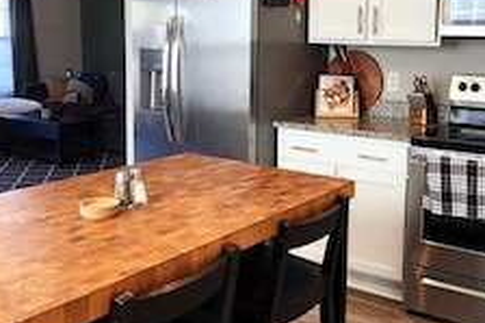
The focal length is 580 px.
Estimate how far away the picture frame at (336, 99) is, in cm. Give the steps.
Endpoints: (314, 99), (359, 99)
Real size ≈ 28.4 cm
Size in pixels = 359 - 314 = 45 px
Depth = focal length * real size / size in pixels = 580 * 28.4 / 45 = 366.0 cm
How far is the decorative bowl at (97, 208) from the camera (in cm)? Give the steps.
Endpoints: (77, 210), (121, 205)
Real size ≈ 12.5 cm
Size in pixels = sqrt((121 - 77)^2 + (210 - 205)^2) = 44 px
Depth = focal length * real size / size in pixels = 580 * 12.5 / 44 = 164.8 cm
